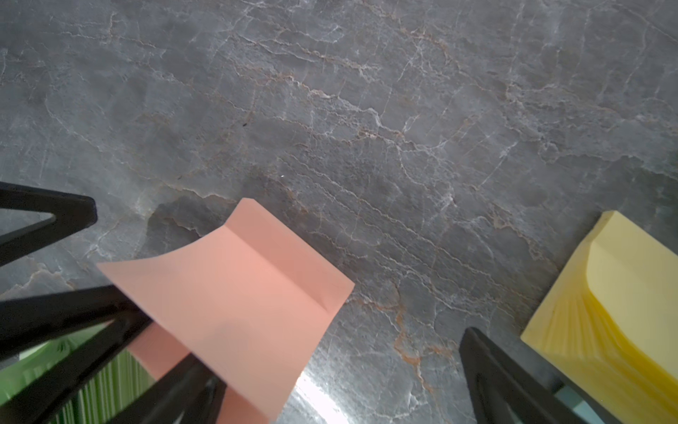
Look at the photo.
Question: The spot at pixel (275, 99) is how far from the spot at pixel (199, 151)? (in centimetres) Format: JSON
Answer: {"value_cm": 6.1}

Question: Looking at this photo, what's the depth of the spot at pixel (204, 86)? (in centimetres) Format: JSON
Answer: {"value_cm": 16.4}

Question: Camera-wise, the spot at pixel (275, 99) or the spot at pixel (536, 232), which is closer? Format: JSON
Answer: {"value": "spot at pixel (536, 232)"}

Question: Estimate the camera's range to the spot at pixel (91, 65). (in centimetres) Format: JSON
Answer: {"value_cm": 17.6}

Question: I'd like the distance from the camera to the spot at pixel (564, 71). (in centimetres) Format: JSON
Answer: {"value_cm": 13.9}

